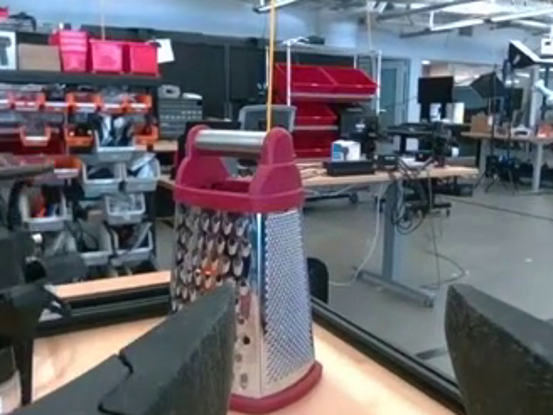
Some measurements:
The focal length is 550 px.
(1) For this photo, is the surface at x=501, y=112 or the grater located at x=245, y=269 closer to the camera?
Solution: the grater located at x=245, y=269
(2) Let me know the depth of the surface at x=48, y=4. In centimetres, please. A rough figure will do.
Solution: 479 centimetres
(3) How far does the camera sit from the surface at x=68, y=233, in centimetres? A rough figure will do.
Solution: 220 centimetres
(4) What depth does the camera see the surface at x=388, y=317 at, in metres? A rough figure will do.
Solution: 2.94 metres
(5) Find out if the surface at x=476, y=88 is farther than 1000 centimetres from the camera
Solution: no
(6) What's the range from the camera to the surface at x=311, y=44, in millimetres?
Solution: 5531 millimetres
